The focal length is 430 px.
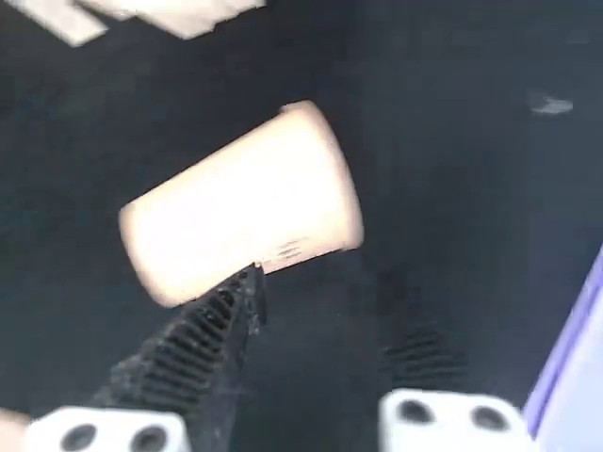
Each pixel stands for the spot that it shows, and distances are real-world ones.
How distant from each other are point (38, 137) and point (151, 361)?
16.2 cm

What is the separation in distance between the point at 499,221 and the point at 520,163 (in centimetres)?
4.1

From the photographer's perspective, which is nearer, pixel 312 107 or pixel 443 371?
pixel 443 371

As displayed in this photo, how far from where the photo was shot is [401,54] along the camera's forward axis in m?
0.249

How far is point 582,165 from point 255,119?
232 millimetres

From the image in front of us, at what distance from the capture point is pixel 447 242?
282 millimetres

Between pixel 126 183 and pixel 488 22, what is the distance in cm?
23.0

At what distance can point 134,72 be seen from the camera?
8.34 inches

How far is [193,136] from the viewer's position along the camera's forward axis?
8.87 inches

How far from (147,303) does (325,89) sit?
154 millimetres

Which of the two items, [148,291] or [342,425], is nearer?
[148,291]

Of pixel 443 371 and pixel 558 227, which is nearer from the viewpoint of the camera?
pixel 443 371

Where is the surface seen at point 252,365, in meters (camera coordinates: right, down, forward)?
(-0.027, 0.088, 0.260)

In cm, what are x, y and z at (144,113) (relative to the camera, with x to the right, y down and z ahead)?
(-7.7, -5.4, 21.7)

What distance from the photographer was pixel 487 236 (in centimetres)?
29.0

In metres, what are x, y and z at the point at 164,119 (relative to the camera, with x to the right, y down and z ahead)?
(-0.068, -0.052, 0.220)

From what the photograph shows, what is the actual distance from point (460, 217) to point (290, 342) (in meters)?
0.136

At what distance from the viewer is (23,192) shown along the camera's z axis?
0.683ft

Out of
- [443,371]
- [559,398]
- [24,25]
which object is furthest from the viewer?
[559,398]

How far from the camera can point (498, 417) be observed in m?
0.076

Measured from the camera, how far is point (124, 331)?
0.234m

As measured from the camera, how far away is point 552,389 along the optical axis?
0.326m

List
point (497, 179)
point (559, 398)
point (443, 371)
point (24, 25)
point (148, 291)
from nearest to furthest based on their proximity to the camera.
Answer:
1. point (443, 371)
2. point (24, 25)
3. point (148, 291)
4. point (497, 179)
5. point (559, 398)
